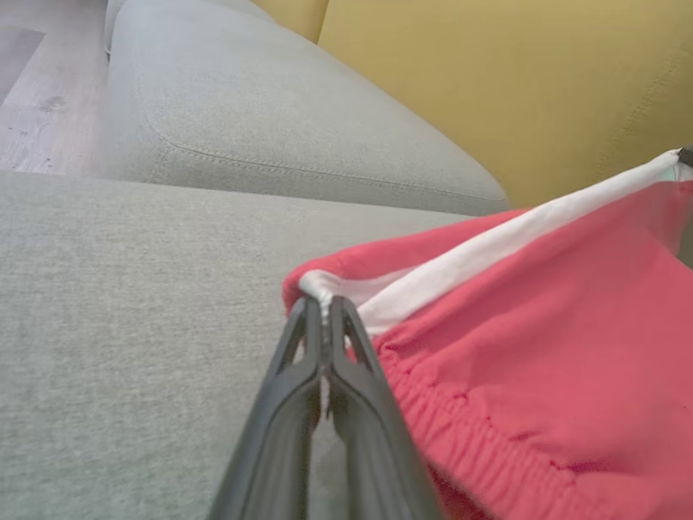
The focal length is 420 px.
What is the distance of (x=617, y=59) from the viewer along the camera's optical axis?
610 millimetres

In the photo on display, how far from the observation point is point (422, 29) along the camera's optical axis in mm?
967

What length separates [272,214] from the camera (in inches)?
10.18

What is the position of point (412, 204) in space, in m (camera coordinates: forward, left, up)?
(0.549, -0.084, 0.071)

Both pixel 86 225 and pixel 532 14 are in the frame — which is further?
pixel 532 14

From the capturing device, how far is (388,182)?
1.733 ft

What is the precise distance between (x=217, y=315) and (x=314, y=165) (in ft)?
1.13

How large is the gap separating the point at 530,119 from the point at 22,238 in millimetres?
732

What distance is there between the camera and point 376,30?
112.8 cm

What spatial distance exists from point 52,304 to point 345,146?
0.42 meters

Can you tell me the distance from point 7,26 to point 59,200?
2.07m

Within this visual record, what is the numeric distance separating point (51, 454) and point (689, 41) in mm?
779

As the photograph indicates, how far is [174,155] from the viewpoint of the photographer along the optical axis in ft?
1.36

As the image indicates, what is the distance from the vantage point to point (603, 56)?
627mm

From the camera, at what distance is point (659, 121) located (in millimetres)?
599

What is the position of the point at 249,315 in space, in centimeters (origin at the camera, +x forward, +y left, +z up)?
(16.8, 3.9, -2.2)

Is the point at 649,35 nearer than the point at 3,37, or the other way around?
the point at 649,35

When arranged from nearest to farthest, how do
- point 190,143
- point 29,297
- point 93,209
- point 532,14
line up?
point 29,297, point 93,209, point 190,143, point 532,14

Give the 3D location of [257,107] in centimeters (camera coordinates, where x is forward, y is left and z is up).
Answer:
(50.4, 10.8, 18.2)

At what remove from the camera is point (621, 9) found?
0.62 meters

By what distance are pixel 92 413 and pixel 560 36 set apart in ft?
2.65

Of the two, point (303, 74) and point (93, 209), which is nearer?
point (93, 209)

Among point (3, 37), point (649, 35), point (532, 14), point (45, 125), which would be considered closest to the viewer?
point (649, 35)
